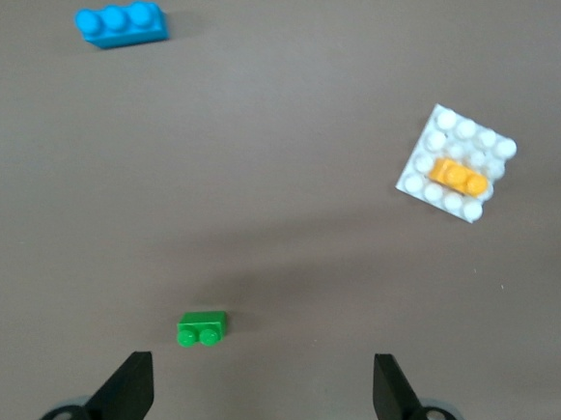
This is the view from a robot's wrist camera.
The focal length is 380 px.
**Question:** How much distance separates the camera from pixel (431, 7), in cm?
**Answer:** 49.6 cm

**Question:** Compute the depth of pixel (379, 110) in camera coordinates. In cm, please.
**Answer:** 52.1 cm

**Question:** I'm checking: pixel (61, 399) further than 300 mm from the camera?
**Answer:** Yes

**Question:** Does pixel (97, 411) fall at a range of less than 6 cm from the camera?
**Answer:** No

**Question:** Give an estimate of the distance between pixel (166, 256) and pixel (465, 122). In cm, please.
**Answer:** 46.5 cm

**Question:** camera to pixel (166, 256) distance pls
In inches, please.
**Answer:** 21.9 in

